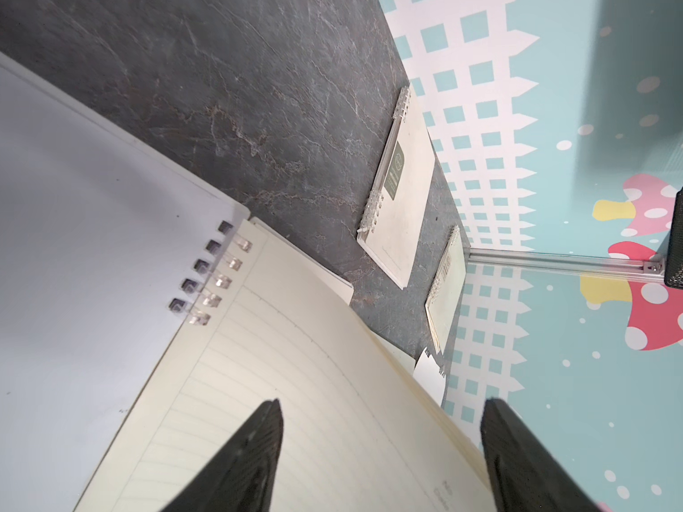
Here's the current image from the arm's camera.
camera to the surface at x=540, y=88 longer than camera to the surface at x=514, y=473? Yes or no?

Yes

If I'm looking through this camera, how far away is the surface at x=526, y=157 (centimeters)?

Somewhere near 48.5 centimetres.

Could you estimate how far the surface at x=673, y=347 is from the camera (centimeters)?

Around 55.3 centimetres.

Can you see whether the surface at x=75, y=258 or the surface at x=636, y=428 is farther from the camera?

The surface at x=636, y=428 is the farther one.

